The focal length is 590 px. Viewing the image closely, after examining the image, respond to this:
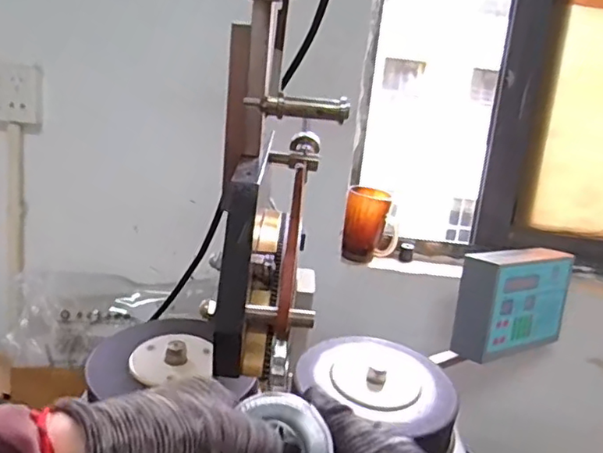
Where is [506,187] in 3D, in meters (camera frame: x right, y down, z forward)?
(0.374, -0.072, 1.071)

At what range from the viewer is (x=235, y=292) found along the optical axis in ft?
1.29

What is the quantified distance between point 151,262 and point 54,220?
175 millimetres

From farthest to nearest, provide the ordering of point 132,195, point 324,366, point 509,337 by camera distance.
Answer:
point 132,195, point 509,337, point 324,366

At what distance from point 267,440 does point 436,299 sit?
761 mm

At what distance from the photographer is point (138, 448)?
247mm

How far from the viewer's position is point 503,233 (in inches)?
42.56

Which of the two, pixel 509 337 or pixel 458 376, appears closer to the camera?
pixel 509 337

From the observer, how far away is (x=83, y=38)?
0.92 metres

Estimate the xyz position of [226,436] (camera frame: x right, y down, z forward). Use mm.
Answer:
(-34, 96, 269)

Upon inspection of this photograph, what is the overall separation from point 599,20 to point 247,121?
82.5 cm

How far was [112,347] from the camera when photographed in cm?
46.9

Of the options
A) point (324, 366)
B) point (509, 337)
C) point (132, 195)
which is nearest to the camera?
point (324, 366)

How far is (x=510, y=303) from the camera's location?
2.810ft

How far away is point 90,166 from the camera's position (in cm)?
97.9

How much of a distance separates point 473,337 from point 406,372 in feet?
1.29

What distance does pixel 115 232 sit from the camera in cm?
100.4

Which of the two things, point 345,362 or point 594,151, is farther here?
point 594,151

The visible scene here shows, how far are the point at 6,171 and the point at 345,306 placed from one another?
605mm

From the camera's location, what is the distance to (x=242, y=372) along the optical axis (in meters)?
0.41

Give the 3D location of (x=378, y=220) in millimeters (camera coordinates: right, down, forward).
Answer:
(130, -10, 991)

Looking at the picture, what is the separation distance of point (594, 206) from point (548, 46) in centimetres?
29.5

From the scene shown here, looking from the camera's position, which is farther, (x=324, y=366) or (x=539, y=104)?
(x=539, y=104)
